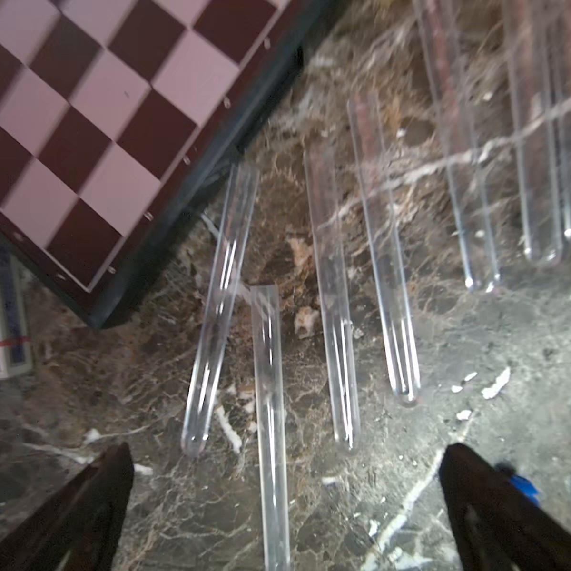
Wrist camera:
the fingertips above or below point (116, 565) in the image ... Above.
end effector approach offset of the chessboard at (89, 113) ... 0.12 m.
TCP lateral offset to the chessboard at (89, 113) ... 0.10 m to the left.
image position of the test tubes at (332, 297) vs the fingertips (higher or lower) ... Higher.
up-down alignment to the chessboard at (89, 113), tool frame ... 0.08 m up.
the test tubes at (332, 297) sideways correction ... 0.03 m to the right.
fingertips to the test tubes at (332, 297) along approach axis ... 0.09 m.
